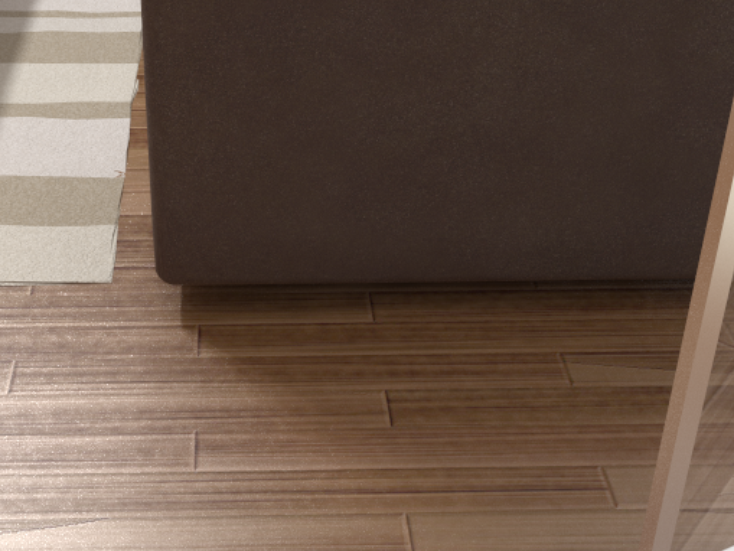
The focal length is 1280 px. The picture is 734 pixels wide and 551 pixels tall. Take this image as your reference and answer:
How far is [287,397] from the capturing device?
1.95m

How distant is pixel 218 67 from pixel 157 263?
0.37 m

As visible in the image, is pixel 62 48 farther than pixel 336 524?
Yes

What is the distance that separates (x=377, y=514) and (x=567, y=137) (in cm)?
64

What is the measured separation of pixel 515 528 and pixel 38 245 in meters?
1.00

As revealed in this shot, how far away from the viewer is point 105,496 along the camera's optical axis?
175cm

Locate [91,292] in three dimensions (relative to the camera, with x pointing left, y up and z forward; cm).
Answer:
(47, -3, 214)

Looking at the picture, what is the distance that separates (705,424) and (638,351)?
583 millimetres

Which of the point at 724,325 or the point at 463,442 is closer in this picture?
the point at 724,325

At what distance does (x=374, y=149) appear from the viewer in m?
1.95

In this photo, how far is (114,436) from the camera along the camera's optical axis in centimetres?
185

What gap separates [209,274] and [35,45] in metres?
1.17

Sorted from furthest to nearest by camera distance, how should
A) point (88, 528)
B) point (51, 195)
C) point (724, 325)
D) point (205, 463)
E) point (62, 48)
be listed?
1. point (62, 48)
2. point (51, 195)
3. point (205, 463)
4. point (88, 528)
5. point (724, 325)

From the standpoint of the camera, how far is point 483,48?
1.87 m

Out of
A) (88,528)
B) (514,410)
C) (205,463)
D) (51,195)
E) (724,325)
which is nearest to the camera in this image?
(724,325)

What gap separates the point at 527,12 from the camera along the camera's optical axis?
72.5 inches

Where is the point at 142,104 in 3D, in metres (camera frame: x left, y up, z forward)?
(0.49, 0.37, 2.72)

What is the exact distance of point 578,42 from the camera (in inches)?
73.9

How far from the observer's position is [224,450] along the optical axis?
1842mm

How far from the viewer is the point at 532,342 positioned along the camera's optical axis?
209 centimetres

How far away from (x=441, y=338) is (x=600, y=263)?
284 millimetres

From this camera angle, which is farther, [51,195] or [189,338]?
[51,195]

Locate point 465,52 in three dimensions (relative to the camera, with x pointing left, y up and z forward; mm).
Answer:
(-143, 325, 1869)
